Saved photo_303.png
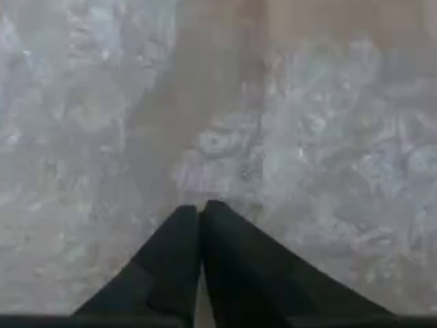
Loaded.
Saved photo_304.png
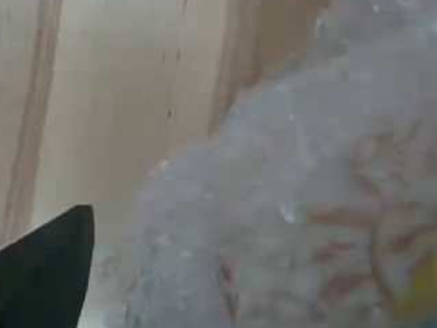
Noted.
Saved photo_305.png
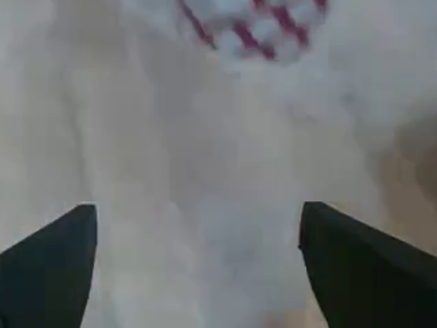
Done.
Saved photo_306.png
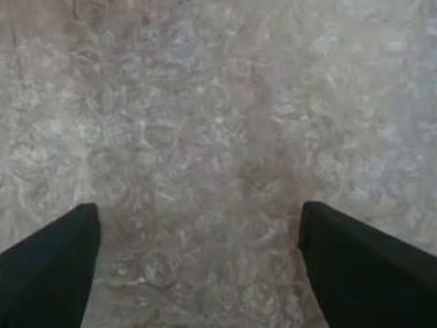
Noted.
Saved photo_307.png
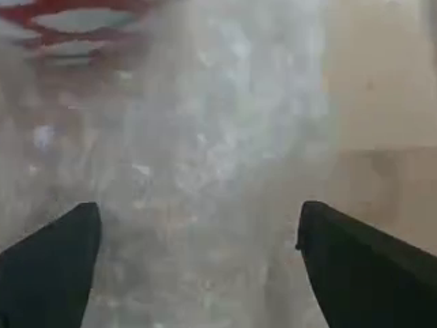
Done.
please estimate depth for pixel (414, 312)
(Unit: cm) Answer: 7.2 cm
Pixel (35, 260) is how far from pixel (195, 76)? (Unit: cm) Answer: 7.5 cm
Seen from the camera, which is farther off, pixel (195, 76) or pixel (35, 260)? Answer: pixel (195, 76)
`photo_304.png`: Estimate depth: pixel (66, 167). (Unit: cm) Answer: 13.1 cm
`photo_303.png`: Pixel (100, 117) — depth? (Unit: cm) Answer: 12.0 cm
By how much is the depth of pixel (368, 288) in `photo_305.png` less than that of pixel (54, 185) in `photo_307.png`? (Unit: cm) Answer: 2.5 cm
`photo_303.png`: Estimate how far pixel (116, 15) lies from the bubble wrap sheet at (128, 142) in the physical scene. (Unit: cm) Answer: 4.0 cm
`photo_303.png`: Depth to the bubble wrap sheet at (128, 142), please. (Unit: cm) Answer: 11.9 cm
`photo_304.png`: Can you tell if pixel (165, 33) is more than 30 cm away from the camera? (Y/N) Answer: N
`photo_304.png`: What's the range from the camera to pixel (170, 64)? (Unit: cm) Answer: 13.2 cm
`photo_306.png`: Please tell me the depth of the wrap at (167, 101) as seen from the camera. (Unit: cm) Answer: 11.9 cm
